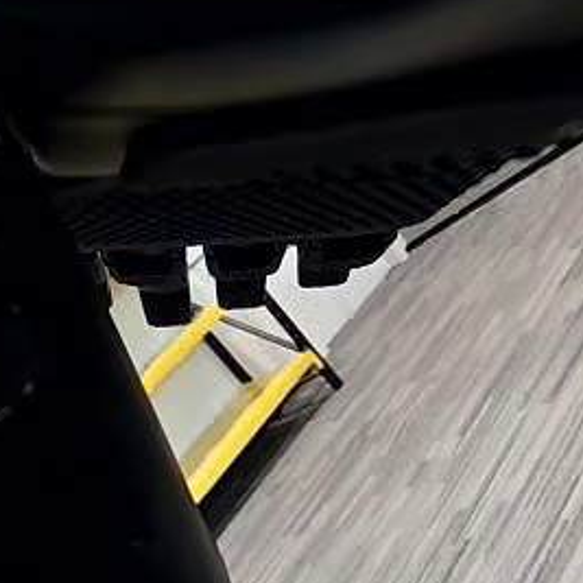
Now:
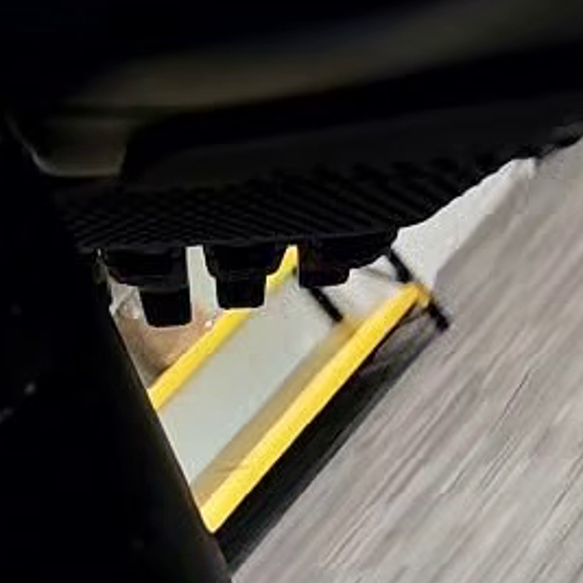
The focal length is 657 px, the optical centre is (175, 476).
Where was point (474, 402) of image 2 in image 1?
[365, 447]
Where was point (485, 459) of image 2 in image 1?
[376, 493]
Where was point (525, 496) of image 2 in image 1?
[408, 519]
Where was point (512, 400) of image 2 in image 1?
[395, 444]
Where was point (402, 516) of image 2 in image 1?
[310, 545]
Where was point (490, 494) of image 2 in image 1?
[380, 520]
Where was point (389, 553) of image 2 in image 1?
[300, 577]
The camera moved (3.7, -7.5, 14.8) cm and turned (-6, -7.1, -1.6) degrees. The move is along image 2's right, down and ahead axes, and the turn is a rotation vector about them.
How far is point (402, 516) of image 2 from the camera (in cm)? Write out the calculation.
Match in image 1: (310, 545)
Lens distortion: small
Corrected for the turn = (310, 545) rotated by (6, 7.1, 1.6) degrees = (395, 482)
Parallax in y = 482 − 516 = -34 px
Pixels from centre = 482 − 476 = 6 px
Depth = (focal length × move down − pixels from centre × move ahead) / parallax = (657 × (-7.5) − 6 × 14.8) / (-34) = (-4927.5 − 88.8) / (-34) = -5016.3 / (-34) = 147.5 cm
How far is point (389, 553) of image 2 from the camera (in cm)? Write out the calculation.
Match in image 1: (300, 577)
Lens distortion: small
Corrected for the turn = (300, 577) rotated by (6, 7.1, 1.6) degrees = (383, 514)
Parallax in y = 514 − 553 = -39 px
Pixels from centre = 514 − 476 = 38 px
Depth = (focal length × move down − pixels from centre × move ahead) / parallax = (657 × (-7.5) − 38 × 14.8) / (-39) = (-4927.5 − 562.4) / (-39) = -5489.9 / (-39) = 140.8 cm
